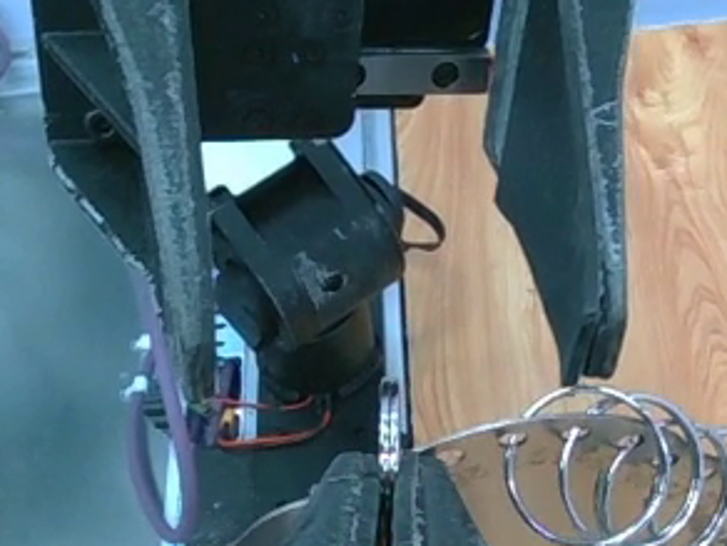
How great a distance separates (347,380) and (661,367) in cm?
16.9

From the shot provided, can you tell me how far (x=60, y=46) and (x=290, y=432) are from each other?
39.8cm

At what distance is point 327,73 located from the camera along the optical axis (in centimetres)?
21.0

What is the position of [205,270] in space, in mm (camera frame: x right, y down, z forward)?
(-22, 0, 150)

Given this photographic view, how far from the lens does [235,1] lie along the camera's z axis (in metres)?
0.199

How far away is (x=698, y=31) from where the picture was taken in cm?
72.9

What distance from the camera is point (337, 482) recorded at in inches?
5.07

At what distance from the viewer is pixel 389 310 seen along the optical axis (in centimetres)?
61.2

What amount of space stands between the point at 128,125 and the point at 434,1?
68 millimetres

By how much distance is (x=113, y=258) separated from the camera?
2.188 feet

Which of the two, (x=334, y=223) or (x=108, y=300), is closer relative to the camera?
(x=334, y=223)

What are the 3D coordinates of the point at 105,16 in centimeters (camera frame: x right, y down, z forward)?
(-3.6, -3.5, 15.3)

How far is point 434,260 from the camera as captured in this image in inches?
25.07

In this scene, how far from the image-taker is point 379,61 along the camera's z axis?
21.5 centimetres

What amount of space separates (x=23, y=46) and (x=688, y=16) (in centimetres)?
48.7

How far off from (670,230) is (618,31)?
0.481 m

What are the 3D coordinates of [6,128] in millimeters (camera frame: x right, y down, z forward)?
(-247, -99, 755)

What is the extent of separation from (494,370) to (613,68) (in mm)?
427

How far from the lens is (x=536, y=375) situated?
1.898 feet
